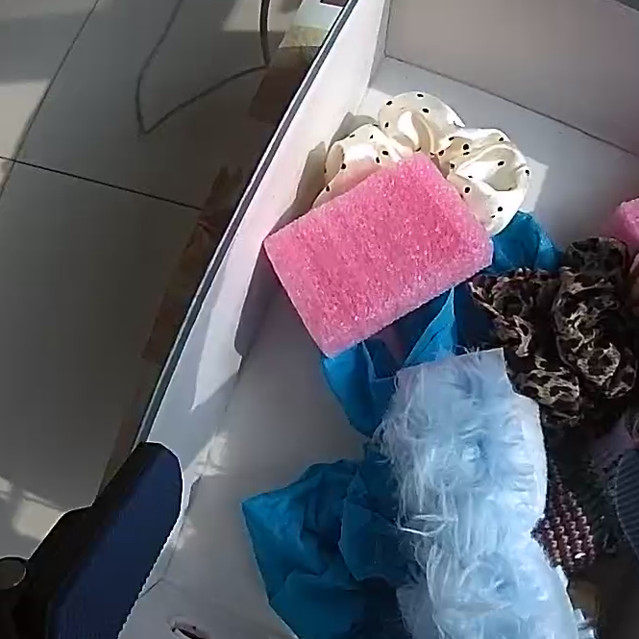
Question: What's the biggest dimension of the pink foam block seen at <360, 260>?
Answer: 69 mm

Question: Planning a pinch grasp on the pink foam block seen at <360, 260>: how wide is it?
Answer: 48 mm

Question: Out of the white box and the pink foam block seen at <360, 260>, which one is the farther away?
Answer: the white box

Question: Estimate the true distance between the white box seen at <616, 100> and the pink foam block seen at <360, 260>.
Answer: 150 mm

